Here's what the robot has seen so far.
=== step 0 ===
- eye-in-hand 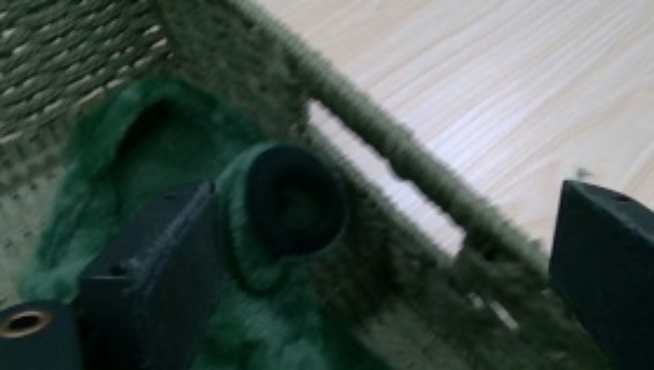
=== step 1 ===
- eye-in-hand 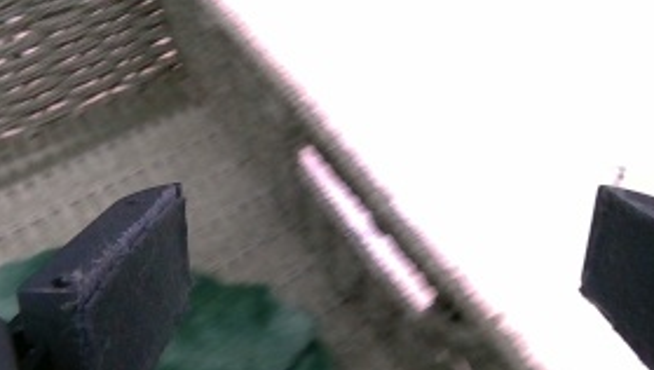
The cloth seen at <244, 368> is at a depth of 20.3 cm.
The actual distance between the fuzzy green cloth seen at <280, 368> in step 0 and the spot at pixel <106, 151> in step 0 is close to 12.8 cm.
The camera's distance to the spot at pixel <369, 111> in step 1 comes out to 32.9 cm.
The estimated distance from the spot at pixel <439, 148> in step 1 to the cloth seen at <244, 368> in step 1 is 17.9 cm.
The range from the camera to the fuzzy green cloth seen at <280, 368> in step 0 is 17.8 cm.
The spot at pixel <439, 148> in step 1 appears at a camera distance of 31.4 cm.
